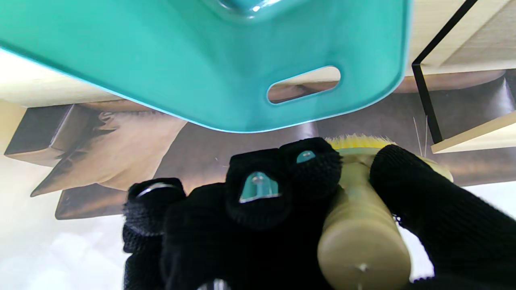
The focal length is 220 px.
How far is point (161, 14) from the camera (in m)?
0.178
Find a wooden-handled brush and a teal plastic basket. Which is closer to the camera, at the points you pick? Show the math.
Wooden-handled brush: pixel (363, 252), depth ≈ 5.3 cm
Teal plastic basket: pixel (190, 56), depth ≈ 20.4 cm
Compare the depths: 5.3 < 20.4
Answer: wooden-handled brush
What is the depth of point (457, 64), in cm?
37.7
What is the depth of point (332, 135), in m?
0.368
